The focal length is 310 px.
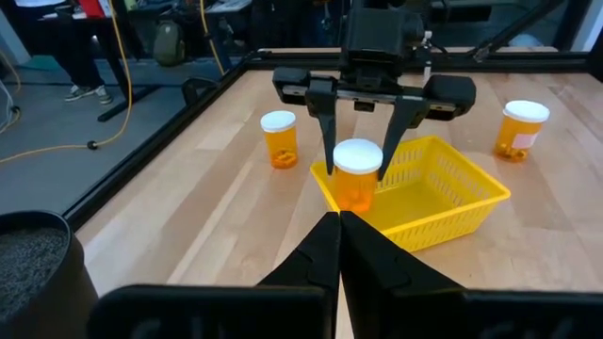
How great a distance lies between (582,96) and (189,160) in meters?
0.650

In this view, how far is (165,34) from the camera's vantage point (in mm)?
2433

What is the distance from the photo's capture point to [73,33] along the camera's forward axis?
243.2 centimetres

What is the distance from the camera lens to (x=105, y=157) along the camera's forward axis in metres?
2.219

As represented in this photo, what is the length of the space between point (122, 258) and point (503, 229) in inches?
14.93

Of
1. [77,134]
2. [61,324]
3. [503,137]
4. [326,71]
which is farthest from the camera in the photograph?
[77,134]

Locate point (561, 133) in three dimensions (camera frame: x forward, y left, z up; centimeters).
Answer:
(42.9, -36.4, 5.7)

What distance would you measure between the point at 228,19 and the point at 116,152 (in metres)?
1.281

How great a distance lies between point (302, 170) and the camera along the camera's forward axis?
400mm

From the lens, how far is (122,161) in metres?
0.421

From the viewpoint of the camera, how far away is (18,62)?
3.632 m

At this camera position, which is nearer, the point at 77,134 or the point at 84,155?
the point at 84,155

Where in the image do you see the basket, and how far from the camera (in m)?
(462, 192), 0.303 m

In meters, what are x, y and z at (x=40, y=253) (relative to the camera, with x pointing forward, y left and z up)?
(0.210, 0.184, -0.056)

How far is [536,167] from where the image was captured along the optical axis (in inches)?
14.63

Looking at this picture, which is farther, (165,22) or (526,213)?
(165,22)

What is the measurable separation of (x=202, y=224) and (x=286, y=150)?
0.139 metres

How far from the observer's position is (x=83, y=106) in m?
3.035
